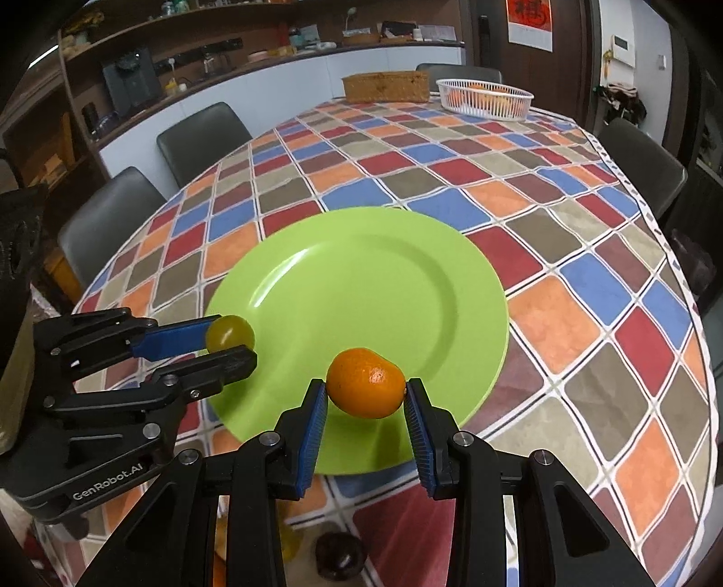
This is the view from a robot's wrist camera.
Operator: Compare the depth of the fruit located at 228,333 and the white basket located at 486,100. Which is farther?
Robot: the white basket
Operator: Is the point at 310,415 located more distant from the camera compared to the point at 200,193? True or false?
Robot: false
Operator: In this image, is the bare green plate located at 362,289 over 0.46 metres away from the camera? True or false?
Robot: false
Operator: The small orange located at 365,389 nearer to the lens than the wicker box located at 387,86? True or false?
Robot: true
